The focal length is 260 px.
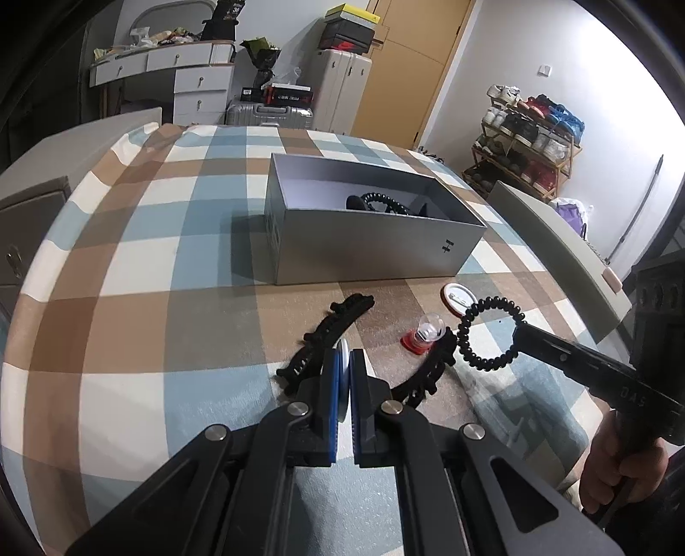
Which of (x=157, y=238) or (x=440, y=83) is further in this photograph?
(x=440, y=83)

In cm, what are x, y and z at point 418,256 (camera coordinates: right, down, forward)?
(6.2, -3.0, 21.0)

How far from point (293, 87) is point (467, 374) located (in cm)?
147.2

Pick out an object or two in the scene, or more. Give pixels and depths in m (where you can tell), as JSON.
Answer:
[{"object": "black coiled hair tie", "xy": [488, 333]}, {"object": "desk", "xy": [150, 265], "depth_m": 0.165}]

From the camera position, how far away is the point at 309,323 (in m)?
0.173

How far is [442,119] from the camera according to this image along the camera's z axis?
195.6cm

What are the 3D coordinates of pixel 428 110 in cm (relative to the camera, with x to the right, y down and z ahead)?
(80.5, -172.2, 195.6)

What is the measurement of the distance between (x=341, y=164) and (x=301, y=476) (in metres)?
0.242

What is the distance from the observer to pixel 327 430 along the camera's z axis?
0.071 metres

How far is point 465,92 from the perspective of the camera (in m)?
1.622

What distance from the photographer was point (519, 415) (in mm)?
160

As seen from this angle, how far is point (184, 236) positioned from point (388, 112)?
237.5 centimetres

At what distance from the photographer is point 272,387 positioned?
0.448 feet

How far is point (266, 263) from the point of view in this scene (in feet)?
0.652

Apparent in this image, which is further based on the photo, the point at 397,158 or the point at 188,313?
the point at 397,158

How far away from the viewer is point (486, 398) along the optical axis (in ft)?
0.541

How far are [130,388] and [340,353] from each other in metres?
0.123
